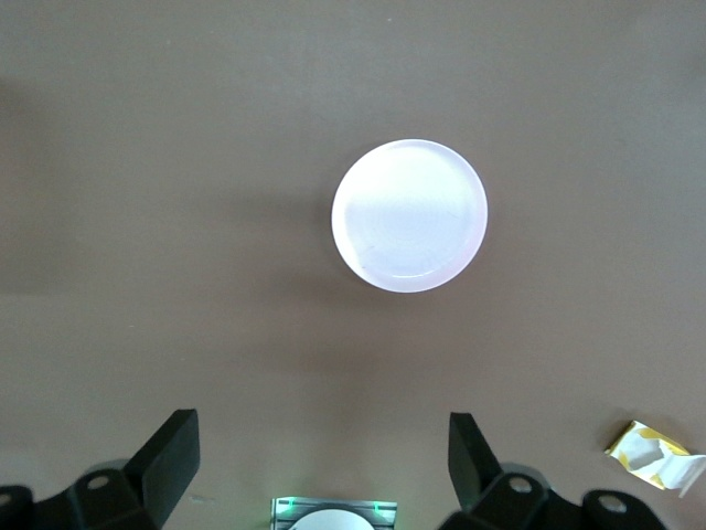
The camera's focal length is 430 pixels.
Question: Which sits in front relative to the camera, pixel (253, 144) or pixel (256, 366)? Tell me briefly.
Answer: The closer one is pixel (253, 144).

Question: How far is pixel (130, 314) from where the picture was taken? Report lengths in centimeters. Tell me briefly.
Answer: Its depth is about 55.6 cm.

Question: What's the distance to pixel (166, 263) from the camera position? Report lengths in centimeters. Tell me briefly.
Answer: About 53.6 cm from the camera.

